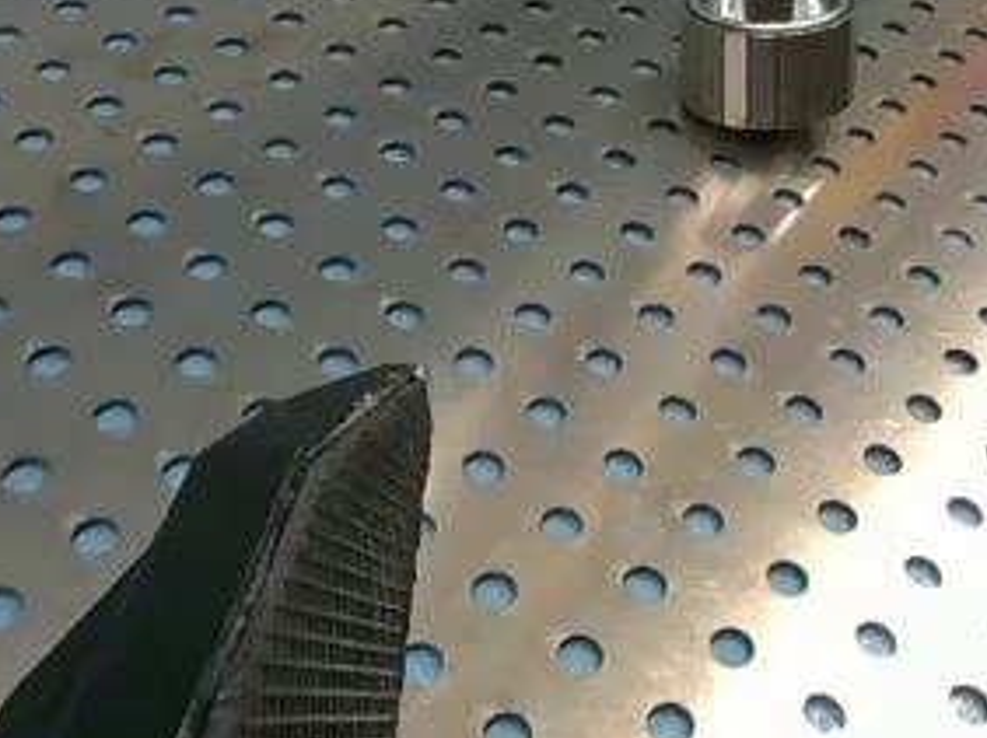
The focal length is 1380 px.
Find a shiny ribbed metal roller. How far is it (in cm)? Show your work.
Location: (771, 29)
Edge pixels: (684, 50), (852, 50)
Apparent size = 852 - 684 = 168 px
Real size ≈ 3.3 cm
Distance from the camera = focal length × real size / apparent size = 1380 × 3.3 / 168 = 27.1 cm
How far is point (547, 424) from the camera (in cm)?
21.0
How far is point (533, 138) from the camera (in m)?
0.263
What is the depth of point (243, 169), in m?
0.244
